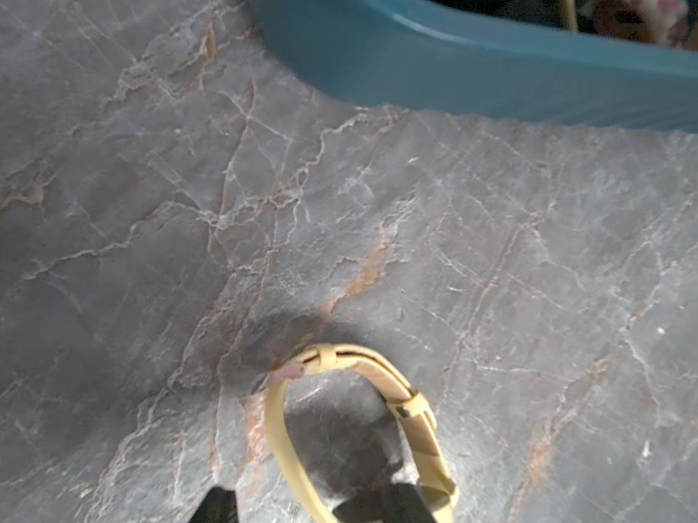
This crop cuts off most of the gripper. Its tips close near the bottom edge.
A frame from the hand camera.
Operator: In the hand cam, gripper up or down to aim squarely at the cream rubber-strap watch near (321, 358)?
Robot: Up.
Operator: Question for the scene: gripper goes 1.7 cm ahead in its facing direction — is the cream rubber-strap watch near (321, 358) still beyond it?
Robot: Yes.
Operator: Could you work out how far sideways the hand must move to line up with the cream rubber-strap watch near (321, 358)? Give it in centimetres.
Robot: Right: 0.5 cm.
